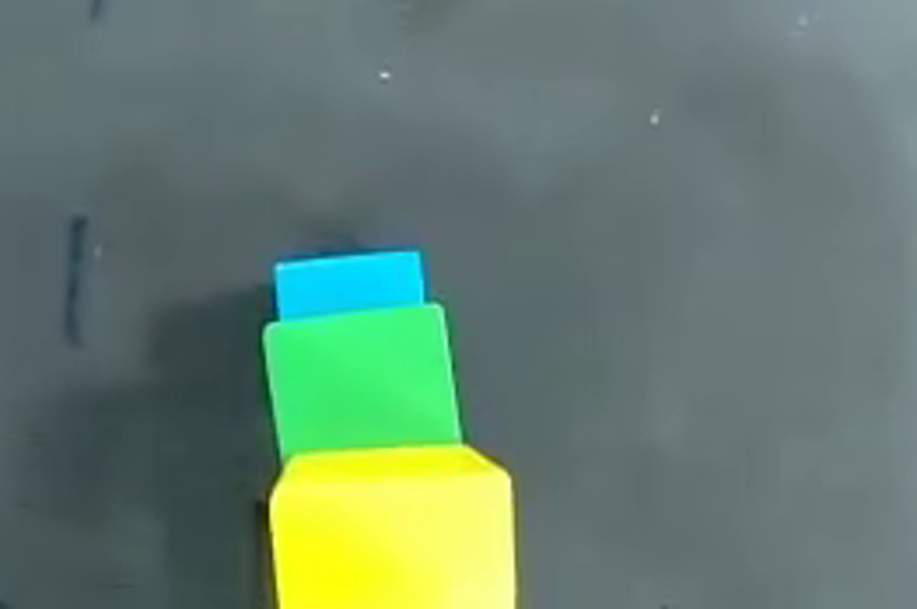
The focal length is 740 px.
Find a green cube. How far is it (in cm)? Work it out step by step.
Position in the image: (358, 376)
Opposite edges: (271, 392), (449, 372)
Apparent size = √((449 - 271)² + (392 - 372)²) = 179 px
Physical size ≈ 2.9 cm
Distance from the camera = focal length · physical size / apparent size = 740 · 2.9 / 179 = 12.0 cm
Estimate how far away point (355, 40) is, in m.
0.177
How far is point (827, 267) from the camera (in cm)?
18.7
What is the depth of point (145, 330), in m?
0.177
